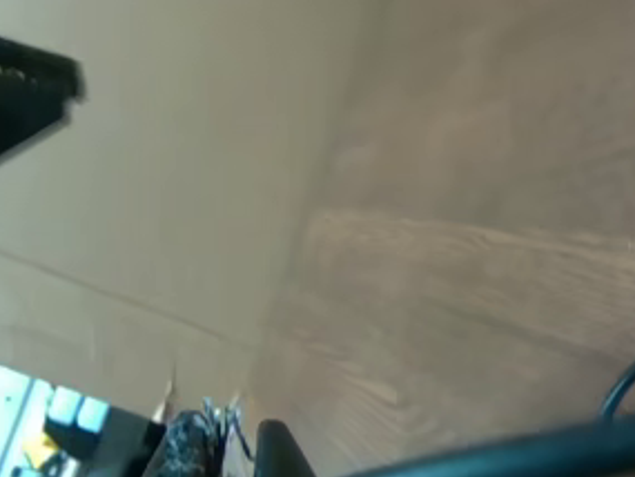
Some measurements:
**Ranking the spot at column 364, row 348 and the spot at column 243, row 61 by distance from the camera, which comes out farther?**
The spot at column 243, row 61.

**What depth does the camera see the spot at column 379, row 299 at?**
780 mm.

**What's the straight distance from the spot at column 564, row 130 over to the spot at column 364, row 348?**
313 mm.

